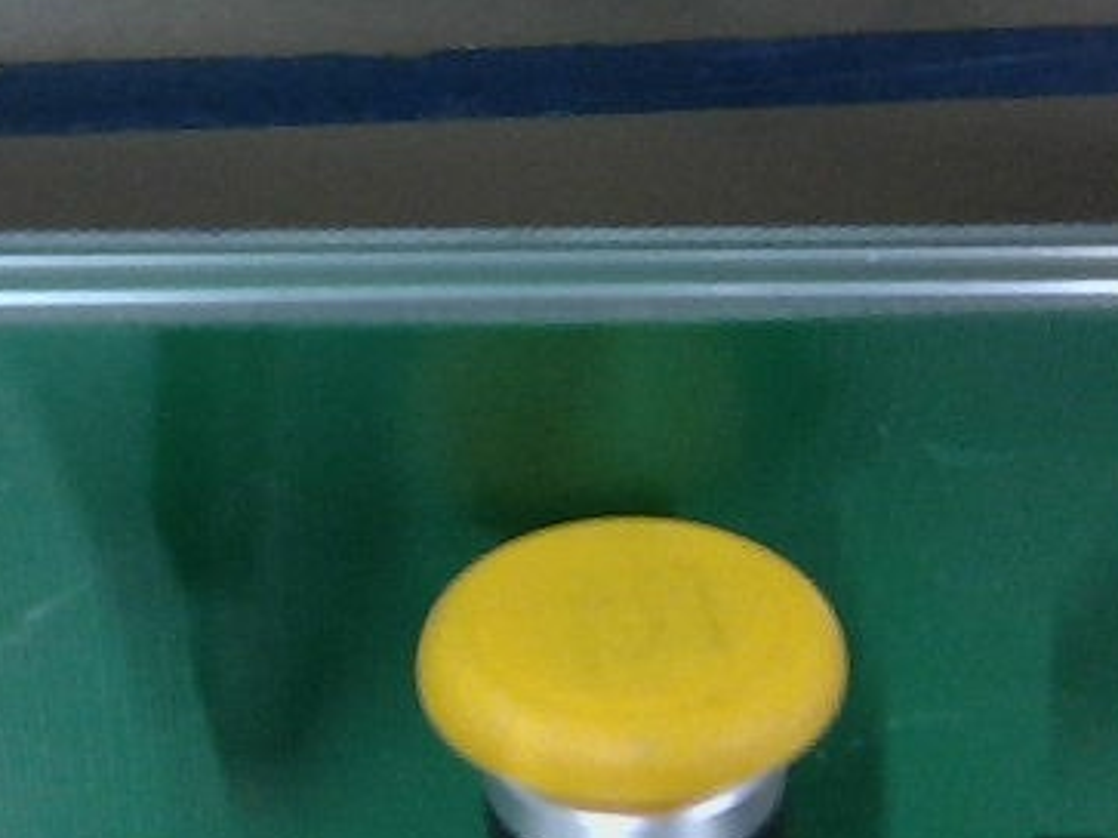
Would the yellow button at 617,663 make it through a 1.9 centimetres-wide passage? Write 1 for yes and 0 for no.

0

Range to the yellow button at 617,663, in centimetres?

14.0

